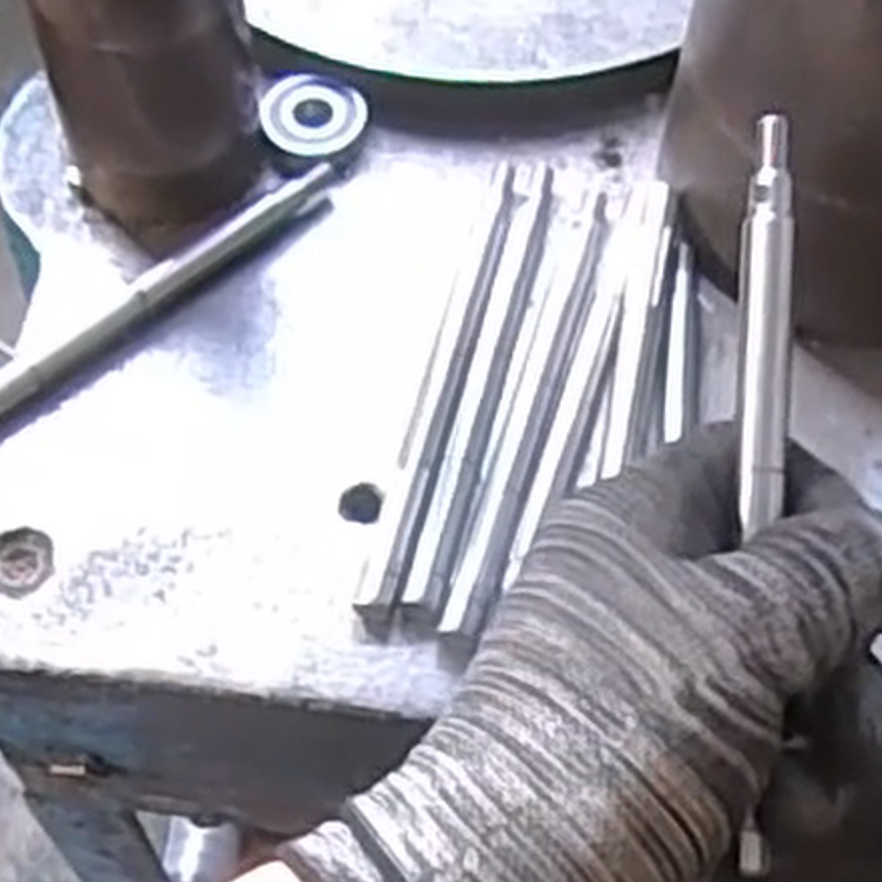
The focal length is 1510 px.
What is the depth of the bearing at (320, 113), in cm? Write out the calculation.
Endpoints: (257, 117), (370, 117)
Physical span ≈ 3.8 cm
Span in pixels = 370 − 257 = 113 px
Depth = focal length × physical span / span in pixels = 1510 × 3.8 / 113 = 50.8 cm
